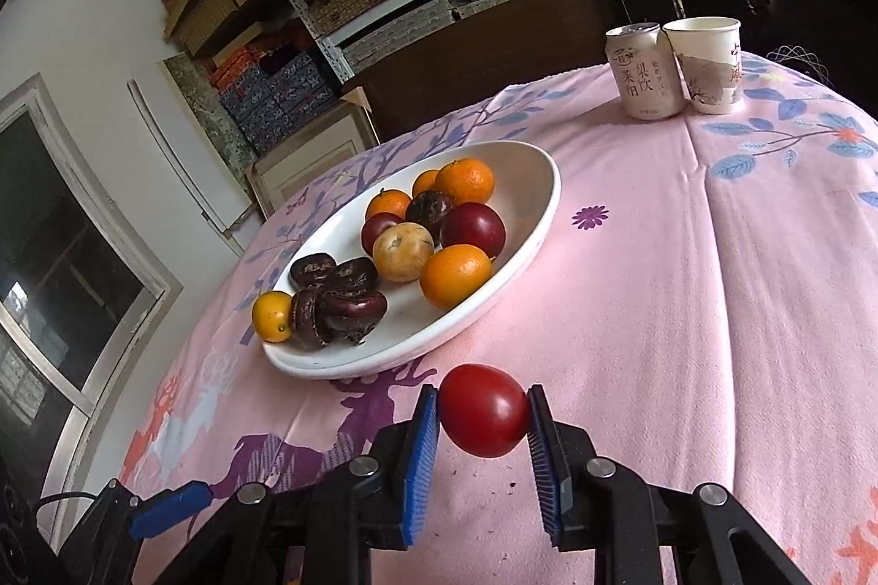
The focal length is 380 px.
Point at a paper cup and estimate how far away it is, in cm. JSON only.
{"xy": [707, 45], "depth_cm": 21.5}
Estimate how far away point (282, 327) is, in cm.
23.3
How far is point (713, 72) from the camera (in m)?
0.233
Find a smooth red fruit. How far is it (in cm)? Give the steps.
Pixel: (476, 224)
Endpoints: (443, 220), (506, 235)
Apparent size = sqrt((506 - 443)^2 + (235 - 220)^2) = 65 px
True size: about 4.0 cm
Distance = focal length * true size / apparent size = 380 * 4.0 / 65 = 23.4 cm
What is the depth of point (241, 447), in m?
0.235
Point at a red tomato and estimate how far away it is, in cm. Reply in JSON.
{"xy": [482, 407], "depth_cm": 10.9}
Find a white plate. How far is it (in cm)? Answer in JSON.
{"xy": [401, 324], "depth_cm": 23.8}
